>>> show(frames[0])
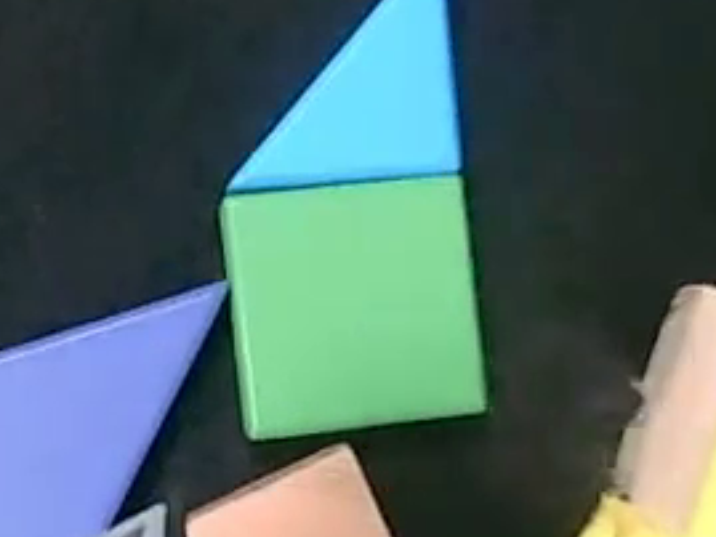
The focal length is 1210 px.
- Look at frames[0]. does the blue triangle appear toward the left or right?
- Left
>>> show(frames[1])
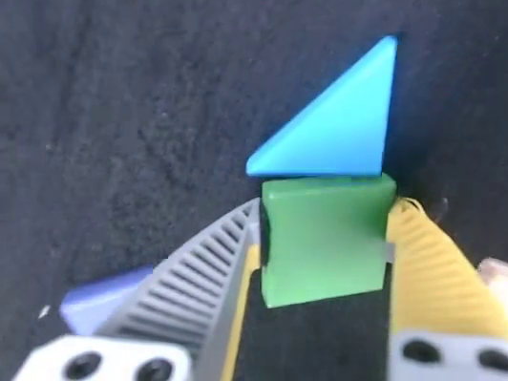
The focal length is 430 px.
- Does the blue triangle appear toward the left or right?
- Right
